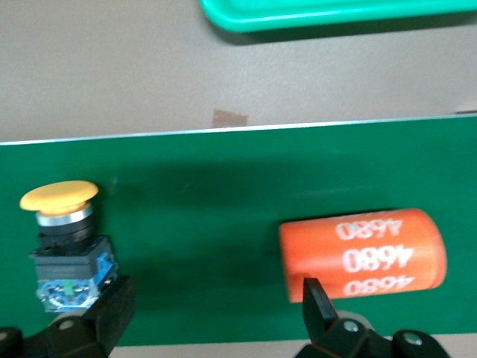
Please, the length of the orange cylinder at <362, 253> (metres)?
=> About 0.087 metres.
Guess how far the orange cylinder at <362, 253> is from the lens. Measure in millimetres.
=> Around 156 millimetres.
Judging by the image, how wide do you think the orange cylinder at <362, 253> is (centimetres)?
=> Somewhere near 4.6 centimetres.
